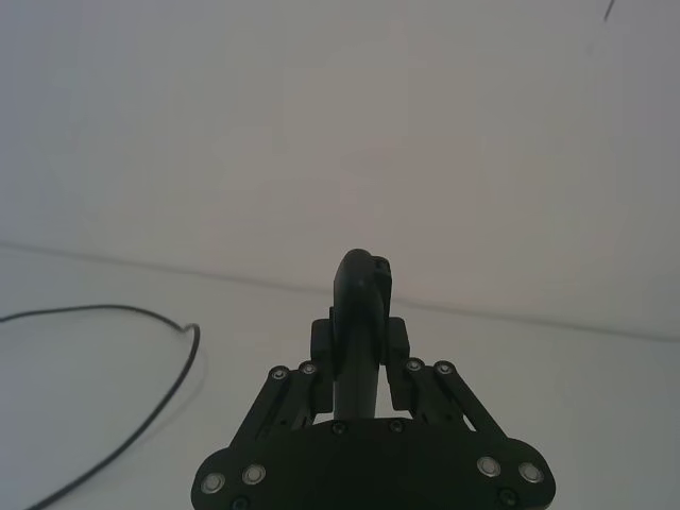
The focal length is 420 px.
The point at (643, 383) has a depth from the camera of 15.9 inches.
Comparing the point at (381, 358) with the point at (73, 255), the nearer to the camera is the point at (381, 358).
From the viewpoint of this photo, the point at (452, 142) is 17.9 inches away.
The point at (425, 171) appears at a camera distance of 18.7 inches.
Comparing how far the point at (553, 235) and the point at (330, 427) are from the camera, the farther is the point at (553, 235).
